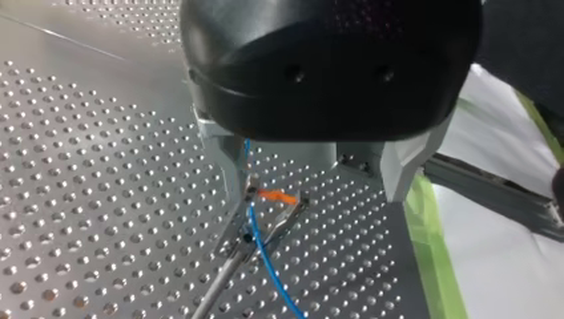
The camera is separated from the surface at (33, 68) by 40 cm.
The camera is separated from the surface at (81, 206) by 33 cm.
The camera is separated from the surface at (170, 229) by 34 cm.
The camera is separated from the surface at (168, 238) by 34 cm.
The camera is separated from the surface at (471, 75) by 91 cm.
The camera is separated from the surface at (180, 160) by 40 cm.
